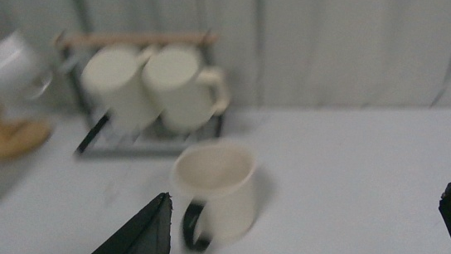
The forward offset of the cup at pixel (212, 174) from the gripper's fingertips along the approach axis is 27 cm.
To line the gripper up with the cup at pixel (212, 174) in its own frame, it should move 8 cm to the left and 21 cm down.
